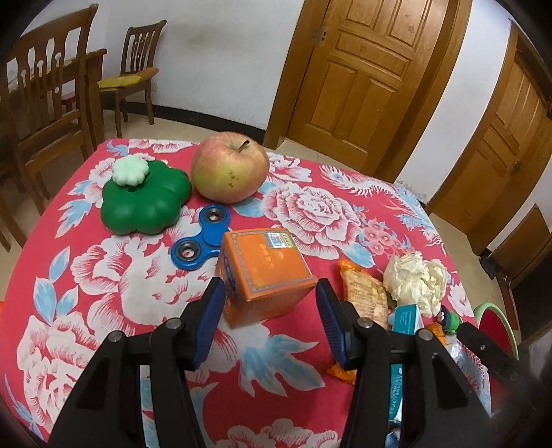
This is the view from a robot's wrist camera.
The camera depth at pixel [215, 349] is 11.9 cm.
The distance between the lens and pixel [427, 241] is 25.6 cm.
The distance separating pixel [132, 137] and pixel [378, 298] is roughly 177.5 cm.
The camera depth at pixel [252, 293] is 9.9 cm.
The distance between the lens and pixel [378, 298] is 15.2 cm.
In this image, the depth of pixel [318, 185] is roughly 27.3 cm.
From the viewpoint of this photo, pixel [191, 133] is 141.3 cm away.
